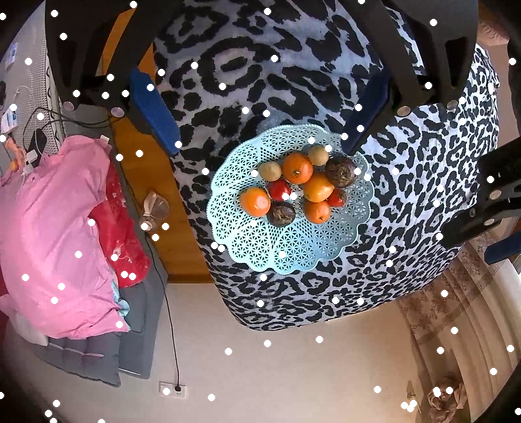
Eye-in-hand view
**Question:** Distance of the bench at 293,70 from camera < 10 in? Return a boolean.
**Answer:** True

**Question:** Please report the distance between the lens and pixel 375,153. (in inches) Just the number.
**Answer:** 10.2

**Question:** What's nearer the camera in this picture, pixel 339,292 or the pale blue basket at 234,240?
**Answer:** pale blue basket at 234,240

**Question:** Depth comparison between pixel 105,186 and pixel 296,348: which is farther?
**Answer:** pixel 296,348

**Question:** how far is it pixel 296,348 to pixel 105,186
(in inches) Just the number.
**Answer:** 53.1

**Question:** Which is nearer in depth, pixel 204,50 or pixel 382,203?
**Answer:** pixel 204,50

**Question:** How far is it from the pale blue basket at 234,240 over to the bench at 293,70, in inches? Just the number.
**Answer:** 9.2

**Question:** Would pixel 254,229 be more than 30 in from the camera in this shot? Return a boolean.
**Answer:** False

